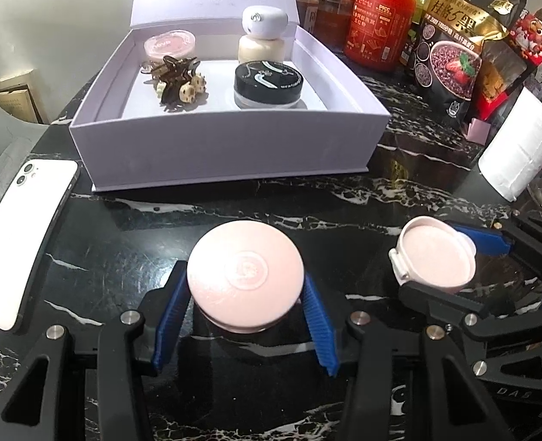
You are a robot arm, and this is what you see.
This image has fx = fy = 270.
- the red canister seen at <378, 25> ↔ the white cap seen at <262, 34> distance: 22 centimetres
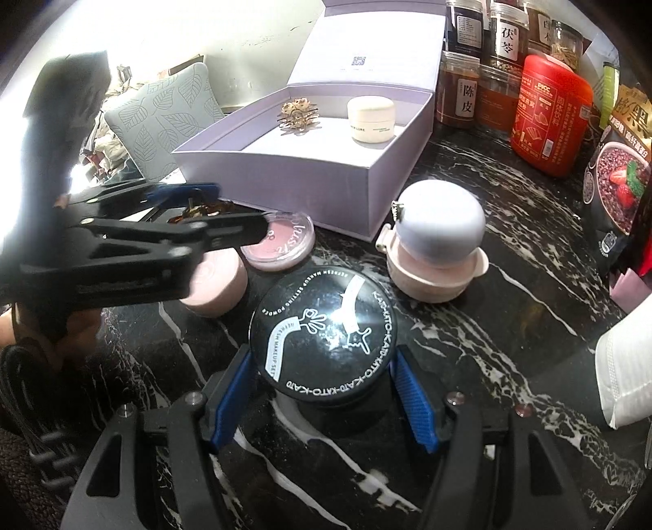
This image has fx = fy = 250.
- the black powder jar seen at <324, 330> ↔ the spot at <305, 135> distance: 28 centimetres
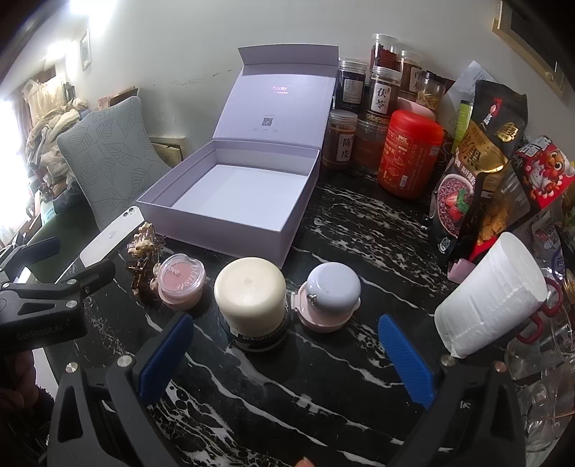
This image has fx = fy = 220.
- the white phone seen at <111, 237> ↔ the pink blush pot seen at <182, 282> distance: 21 centimetres
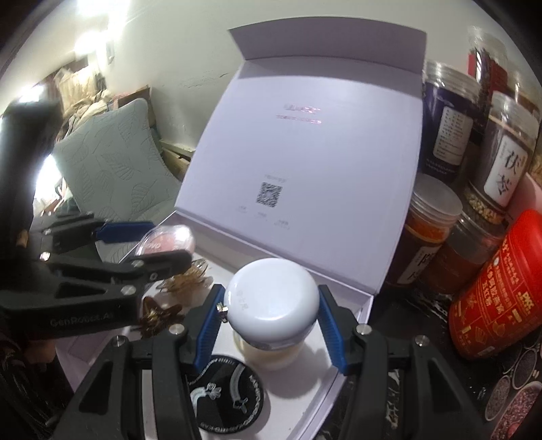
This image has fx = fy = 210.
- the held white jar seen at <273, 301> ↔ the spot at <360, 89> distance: 20 centimetres
